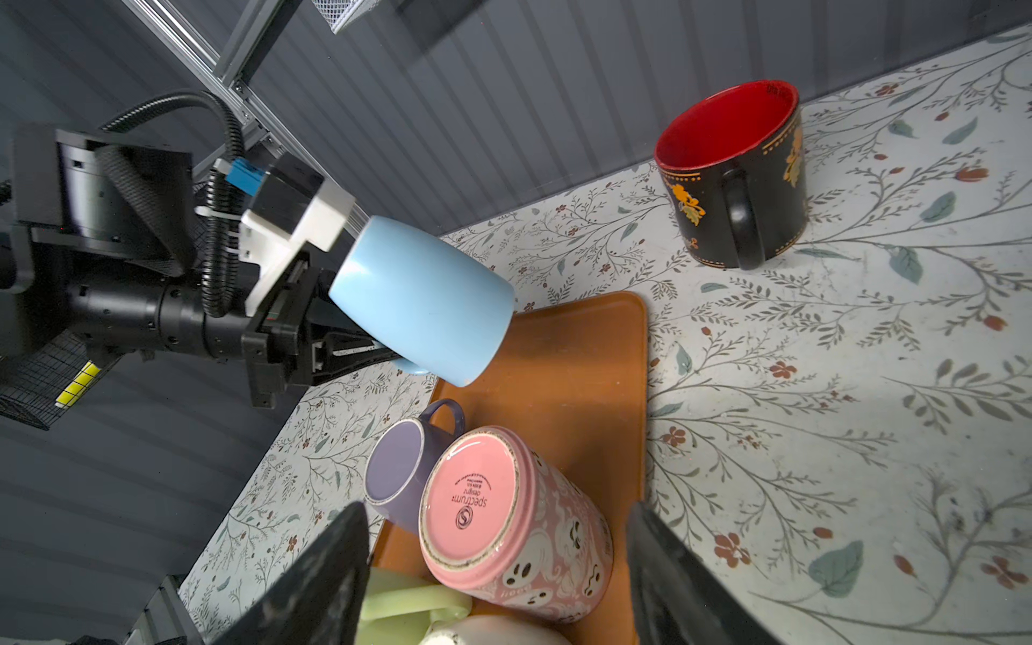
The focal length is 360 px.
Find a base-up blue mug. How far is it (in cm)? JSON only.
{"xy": [431, 303], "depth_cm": 22.2}
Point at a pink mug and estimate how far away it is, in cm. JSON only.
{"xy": [514, 534], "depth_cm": 18.8}
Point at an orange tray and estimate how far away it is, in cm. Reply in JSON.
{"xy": [560, 386], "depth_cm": 37.2}
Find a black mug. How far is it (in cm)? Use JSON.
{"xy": [718, 130], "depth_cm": 34.4}
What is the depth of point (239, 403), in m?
0.714
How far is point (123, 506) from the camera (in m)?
0.585
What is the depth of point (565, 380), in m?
0.373
